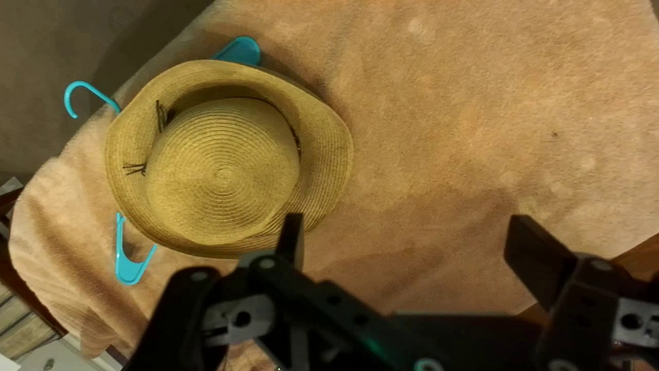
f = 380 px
**Can I get the width of the straw hat? (in m)**
Around 0.312 m across.

**Farther one, the towel at [492, 94] or the straw hat?**
I think the towel.

